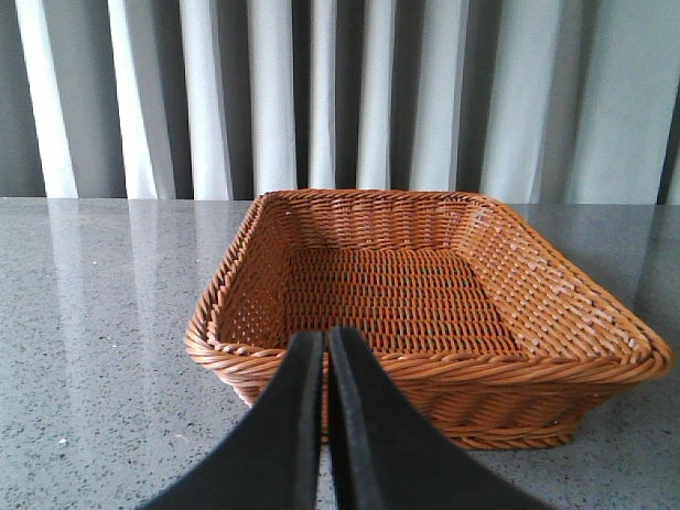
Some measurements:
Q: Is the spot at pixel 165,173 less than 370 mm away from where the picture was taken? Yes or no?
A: no
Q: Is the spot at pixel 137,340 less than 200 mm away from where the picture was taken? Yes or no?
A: no
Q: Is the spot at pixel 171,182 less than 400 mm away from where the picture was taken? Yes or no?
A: no
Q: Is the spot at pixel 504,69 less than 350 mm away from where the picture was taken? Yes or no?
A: no
